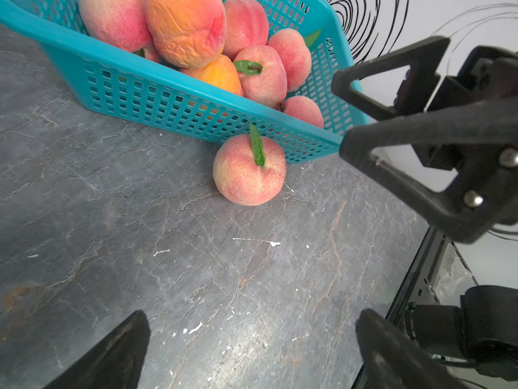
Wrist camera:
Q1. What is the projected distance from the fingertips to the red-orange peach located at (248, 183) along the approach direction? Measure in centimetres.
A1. about 13.4 cm

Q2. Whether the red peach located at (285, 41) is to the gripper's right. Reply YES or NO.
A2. YES

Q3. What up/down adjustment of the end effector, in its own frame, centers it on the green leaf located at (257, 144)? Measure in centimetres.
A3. up 3.1 cm

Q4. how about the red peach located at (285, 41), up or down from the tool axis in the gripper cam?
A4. up

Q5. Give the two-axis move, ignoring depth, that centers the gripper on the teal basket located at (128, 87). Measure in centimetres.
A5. left 10.0 cm, up 8.0 cm

